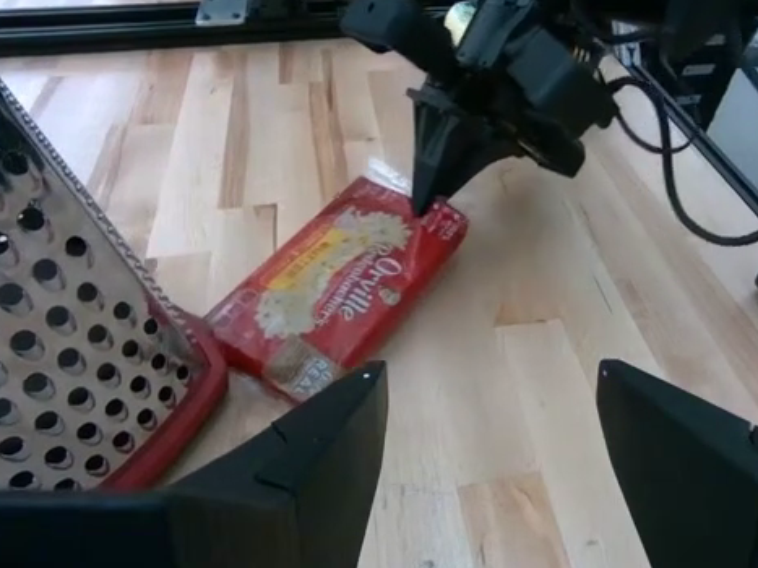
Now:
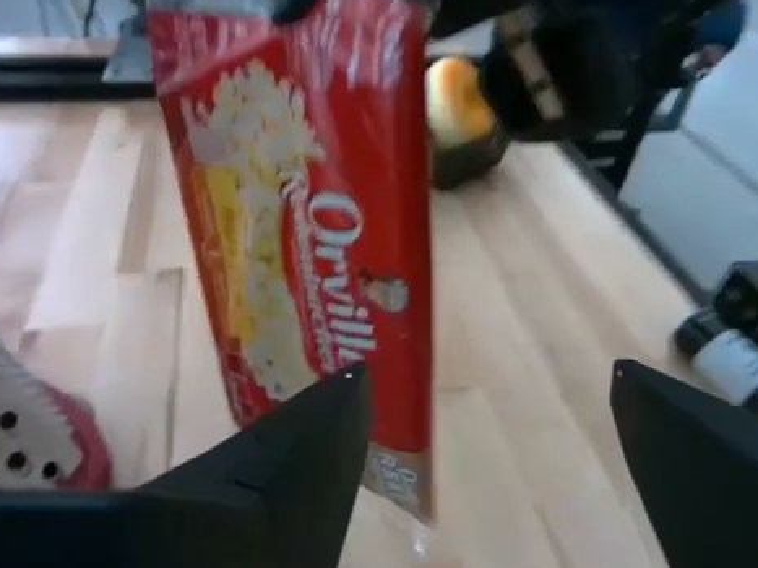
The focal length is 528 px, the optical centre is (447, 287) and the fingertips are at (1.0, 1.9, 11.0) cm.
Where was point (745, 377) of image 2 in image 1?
out of view
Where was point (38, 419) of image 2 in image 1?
[171, 328]
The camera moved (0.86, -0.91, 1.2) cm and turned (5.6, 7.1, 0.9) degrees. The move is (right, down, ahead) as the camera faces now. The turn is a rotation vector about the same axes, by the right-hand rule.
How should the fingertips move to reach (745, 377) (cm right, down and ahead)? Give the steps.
Match in image 1: out of view, so can't triangulate
Estimated depth ~ 31.0 cm
Right of the camera ~ 17.7 cm
Down from the camera ~ 5.4 cm
Offset = (right, down, depth) - fingertips = (17.7, 5.4, 31.0) - (1.0, 1.9, 11.0) = (16.7, 3.5, 20.0) cm
If I closed now, would that point be between the fingertips? no
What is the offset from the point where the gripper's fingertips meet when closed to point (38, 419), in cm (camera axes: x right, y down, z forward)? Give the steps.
Match in image 1: (171, 328)
Lens distortion: small, but the point shifts too little to triangulate reliably
Estimated depth ~ 20.6 cm
Right of the camera ~ -16.2 cm
Down from the camera ~ 5.2 cm
Offset = (right, down, depth) - fingertips = (-16.2, 5.2, 20.6) - (1.0, 1.9, 11.0) = (-17.2, 3.3, 9.6) cm
If I closed now, would that point be between the fingertips? no
